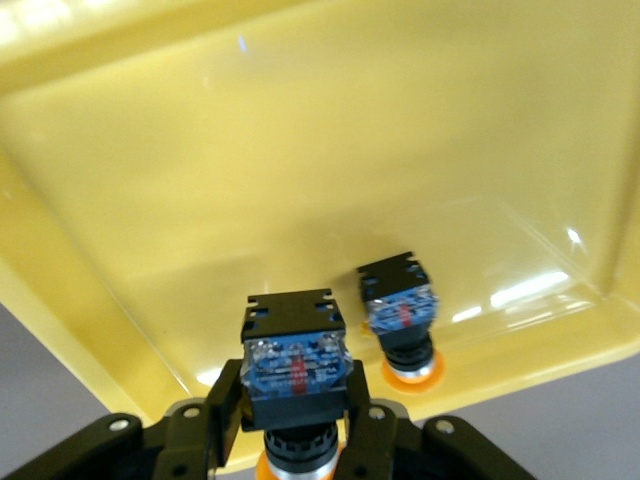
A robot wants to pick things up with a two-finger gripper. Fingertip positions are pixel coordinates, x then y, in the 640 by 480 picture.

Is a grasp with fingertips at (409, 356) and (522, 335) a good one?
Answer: No

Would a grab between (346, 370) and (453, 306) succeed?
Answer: Yes

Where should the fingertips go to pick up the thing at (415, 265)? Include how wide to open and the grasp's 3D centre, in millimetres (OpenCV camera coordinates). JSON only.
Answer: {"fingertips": [[345, 317], [440, 307]], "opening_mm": 56, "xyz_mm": [41, 41, 223]}

